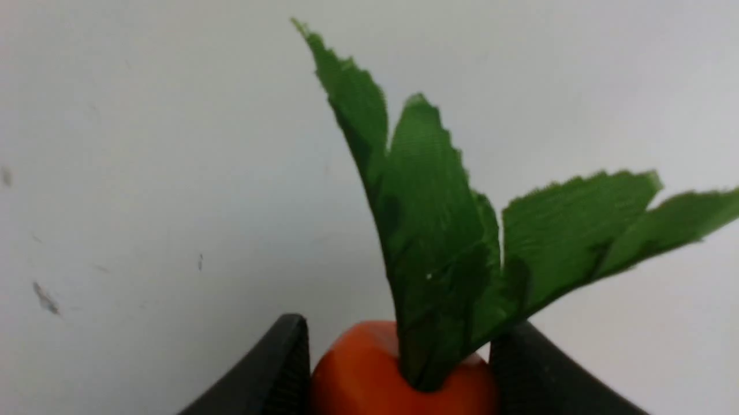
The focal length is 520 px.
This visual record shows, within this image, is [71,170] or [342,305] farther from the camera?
[71,170]

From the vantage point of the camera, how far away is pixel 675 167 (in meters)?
0.14

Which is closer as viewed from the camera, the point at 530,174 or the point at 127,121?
the point at 530,174

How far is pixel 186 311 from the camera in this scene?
7.85 inches

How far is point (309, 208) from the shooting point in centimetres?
17.6

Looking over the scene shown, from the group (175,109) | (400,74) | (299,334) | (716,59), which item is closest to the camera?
(299,334)

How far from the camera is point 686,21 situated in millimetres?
131

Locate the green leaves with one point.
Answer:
(438, 231)

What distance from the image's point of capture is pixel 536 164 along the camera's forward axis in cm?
14.9

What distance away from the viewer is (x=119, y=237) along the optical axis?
20.7 cm

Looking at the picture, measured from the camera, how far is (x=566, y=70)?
0.14 meters

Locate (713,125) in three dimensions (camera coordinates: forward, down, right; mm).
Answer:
(133, -23, 84)

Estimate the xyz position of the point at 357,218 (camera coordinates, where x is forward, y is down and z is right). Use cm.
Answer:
(17.1, 0.1, -0.8)

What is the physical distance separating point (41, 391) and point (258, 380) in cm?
19.9

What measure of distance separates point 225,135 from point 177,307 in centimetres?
6.9

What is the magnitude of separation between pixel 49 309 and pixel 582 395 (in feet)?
0.74

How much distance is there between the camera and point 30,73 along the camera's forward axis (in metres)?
0.21

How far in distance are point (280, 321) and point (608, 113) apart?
0.10 meters
